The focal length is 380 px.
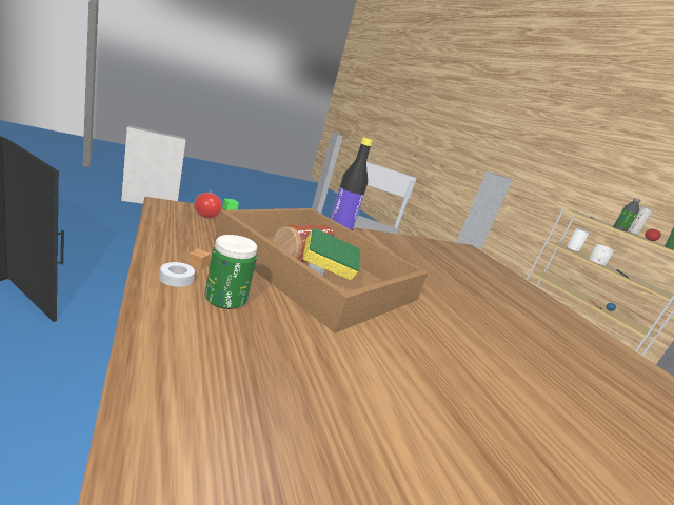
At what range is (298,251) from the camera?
809mm

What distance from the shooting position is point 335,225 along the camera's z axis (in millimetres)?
1032

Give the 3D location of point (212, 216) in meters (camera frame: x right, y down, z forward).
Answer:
(-0.326, -0.095, 0.997)

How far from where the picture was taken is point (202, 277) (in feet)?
2.400

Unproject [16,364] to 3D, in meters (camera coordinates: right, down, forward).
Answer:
(-1.169, 0.409, 1.391)

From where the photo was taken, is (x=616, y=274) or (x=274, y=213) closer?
(x=274, y=213)

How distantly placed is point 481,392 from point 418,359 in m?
0.115

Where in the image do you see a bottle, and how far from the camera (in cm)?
[352, 188], 108.5 cm

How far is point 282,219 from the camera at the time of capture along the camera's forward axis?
101.7cm

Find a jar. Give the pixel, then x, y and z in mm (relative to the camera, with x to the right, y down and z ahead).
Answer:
(231, 271), at (-173, 32, 624)

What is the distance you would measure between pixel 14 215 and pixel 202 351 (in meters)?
1.654

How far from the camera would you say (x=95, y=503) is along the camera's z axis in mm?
334

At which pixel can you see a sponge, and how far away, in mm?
[332,254], 768 mm

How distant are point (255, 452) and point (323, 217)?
712 mm

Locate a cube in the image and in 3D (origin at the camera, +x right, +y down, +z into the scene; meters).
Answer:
[199, 259], at (-0.268, 0.013, 0.745)

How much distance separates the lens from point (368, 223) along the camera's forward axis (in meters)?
2.706

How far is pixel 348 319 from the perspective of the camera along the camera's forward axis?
695 mm

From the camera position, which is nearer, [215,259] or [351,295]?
[215,259]

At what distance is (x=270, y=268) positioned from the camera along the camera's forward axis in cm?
78.1

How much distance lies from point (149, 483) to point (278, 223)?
0.715 metres

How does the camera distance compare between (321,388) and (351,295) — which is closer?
(321,388)
